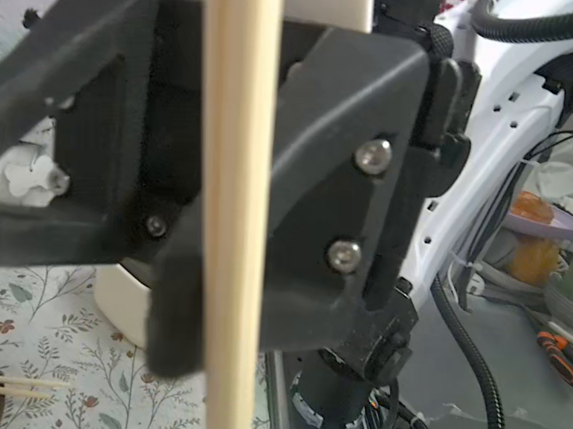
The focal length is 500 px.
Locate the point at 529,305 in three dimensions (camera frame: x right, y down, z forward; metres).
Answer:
(0.368, 0.134, 0.812)

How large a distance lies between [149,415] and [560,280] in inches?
25.18

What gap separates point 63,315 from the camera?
47.5 cm

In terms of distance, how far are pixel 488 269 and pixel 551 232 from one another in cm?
9.9

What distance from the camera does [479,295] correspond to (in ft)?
2.591

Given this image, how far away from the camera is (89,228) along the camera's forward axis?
10.6cm

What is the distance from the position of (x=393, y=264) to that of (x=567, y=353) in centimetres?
67.8

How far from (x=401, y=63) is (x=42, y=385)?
1.251 ft

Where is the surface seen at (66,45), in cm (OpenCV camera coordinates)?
(-4.0, -2.8, 8.7)

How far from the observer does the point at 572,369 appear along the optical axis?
656mm

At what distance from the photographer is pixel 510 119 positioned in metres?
0.339

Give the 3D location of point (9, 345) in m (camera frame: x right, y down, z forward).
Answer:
(-0.251, 0.111, 0.422)

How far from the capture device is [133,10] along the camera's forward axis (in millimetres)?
101

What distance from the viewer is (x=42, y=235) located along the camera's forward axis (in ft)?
0.305

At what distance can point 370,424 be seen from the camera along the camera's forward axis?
43.5 centimetres

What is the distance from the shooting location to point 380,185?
0.355 ft
